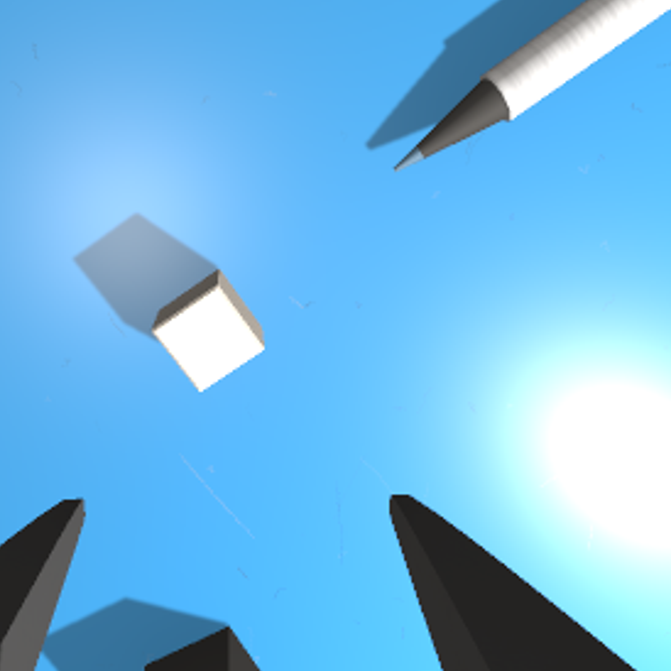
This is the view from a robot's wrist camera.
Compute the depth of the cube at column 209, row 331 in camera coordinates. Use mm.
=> about 212 millimetres
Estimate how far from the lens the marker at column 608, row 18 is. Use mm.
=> about 212 millimetres
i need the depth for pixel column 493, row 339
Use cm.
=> about 25.5 centimetres
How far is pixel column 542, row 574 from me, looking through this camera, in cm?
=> about 28.9 centimetres
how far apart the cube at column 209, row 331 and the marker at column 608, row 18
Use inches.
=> about 5.8 inches
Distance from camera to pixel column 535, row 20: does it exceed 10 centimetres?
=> yep
